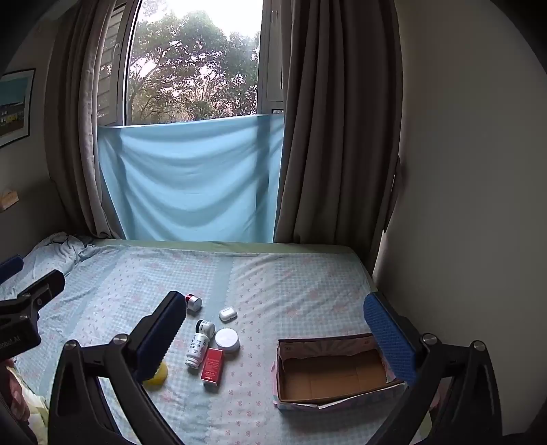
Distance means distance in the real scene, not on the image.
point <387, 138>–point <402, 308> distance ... 775 millimetres
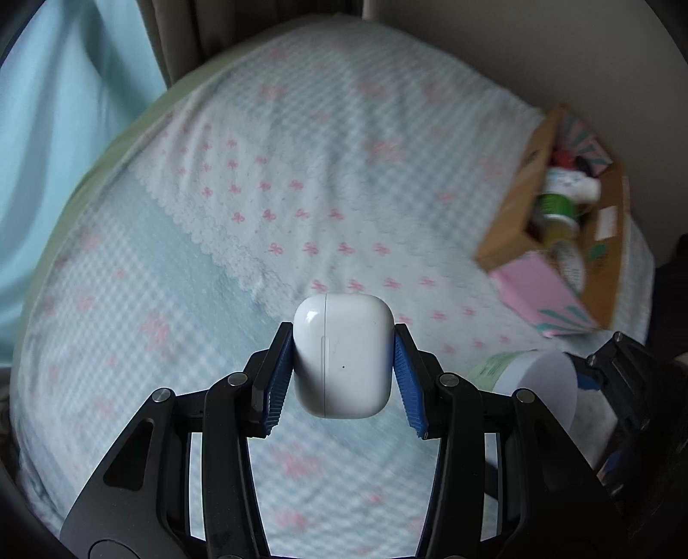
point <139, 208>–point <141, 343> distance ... 180 millimetres
